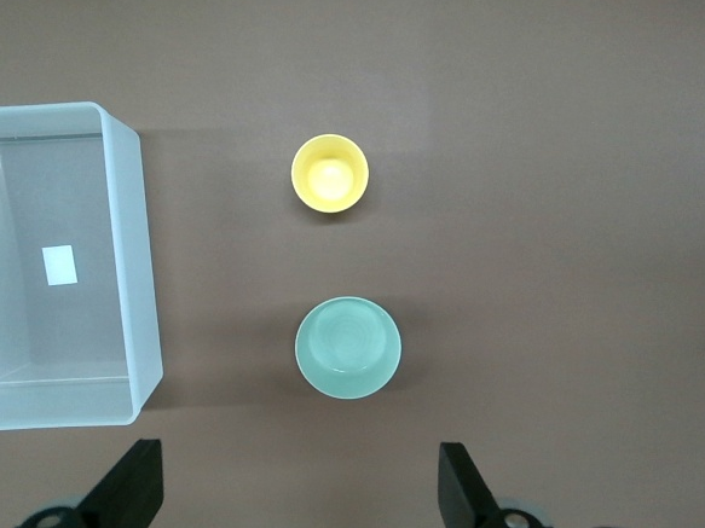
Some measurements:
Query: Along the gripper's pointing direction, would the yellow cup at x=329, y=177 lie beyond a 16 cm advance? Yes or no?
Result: Yes.
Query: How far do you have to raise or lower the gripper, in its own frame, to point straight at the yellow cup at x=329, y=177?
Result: Up: 13.8 cm.
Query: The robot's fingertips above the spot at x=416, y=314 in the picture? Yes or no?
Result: No.
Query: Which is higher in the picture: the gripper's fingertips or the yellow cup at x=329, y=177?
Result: The yellow cup at x=329, y=177.
